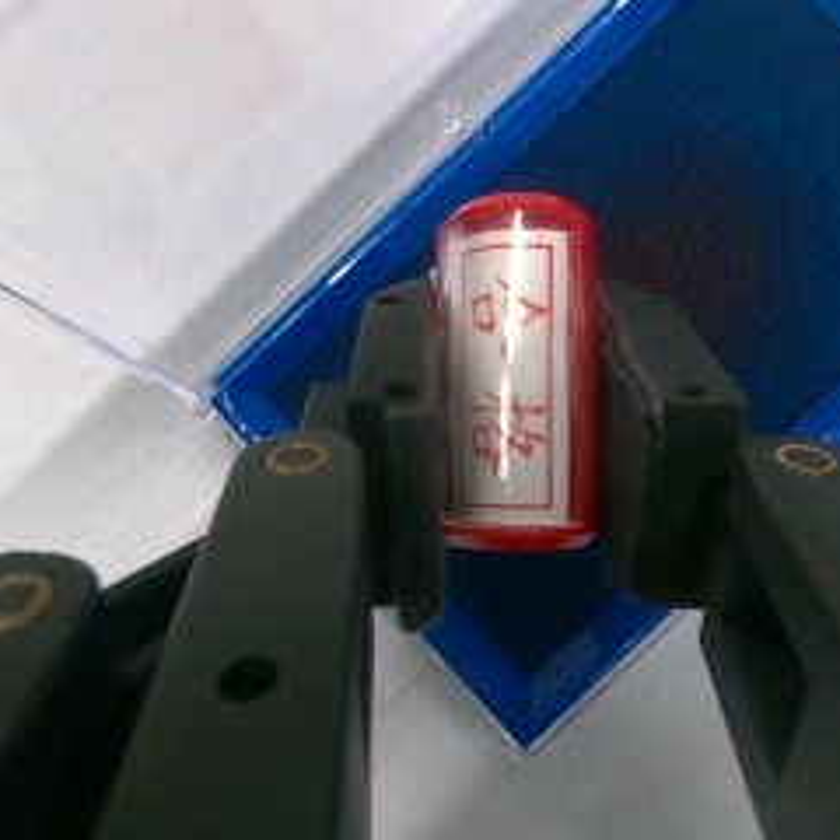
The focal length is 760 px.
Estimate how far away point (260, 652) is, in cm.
5.5
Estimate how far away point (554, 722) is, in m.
0.125
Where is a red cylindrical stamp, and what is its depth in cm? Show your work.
Pixel: (516, 274)
Opposite edges: (518, 194), (518, 547)
Span in the image = 547 - 194 = 353 px
True span ≈ 4.8 cm
Distance from the camera = focal length · true span / span in the image = 760 · 4.8 / 353 = 10.3 cm
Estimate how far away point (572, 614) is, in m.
0.127
